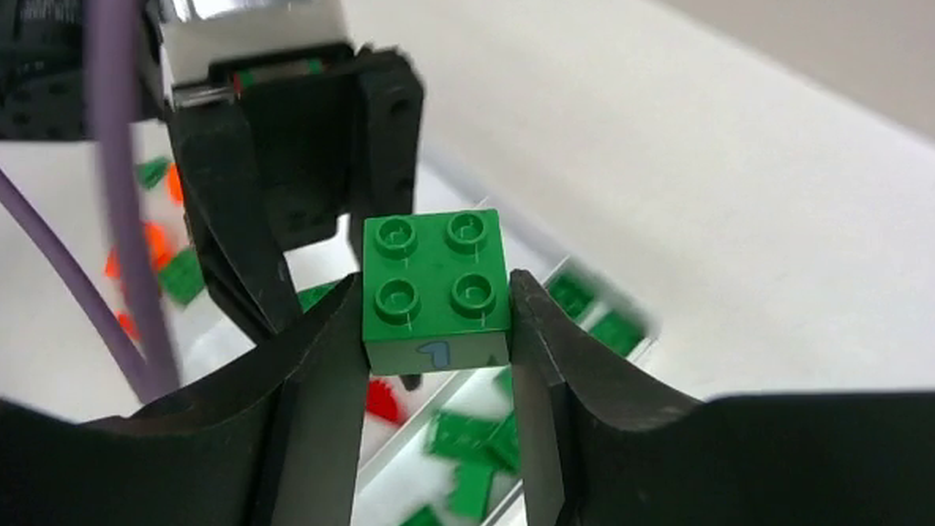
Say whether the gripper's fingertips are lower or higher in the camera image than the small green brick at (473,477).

In the camera image, the gripper's fingertips appear higher than the small green brick at (473,477).

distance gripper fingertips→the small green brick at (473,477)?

The small green brick at (473,477) is 0.285 metres away.

